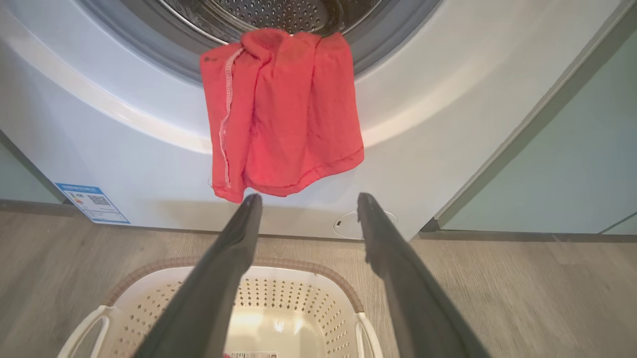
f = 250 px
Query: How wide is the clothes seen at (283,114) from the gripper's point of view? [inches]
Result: 5.9
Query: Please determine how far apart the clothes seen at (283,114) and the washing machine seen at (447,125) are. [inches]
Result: 6.9
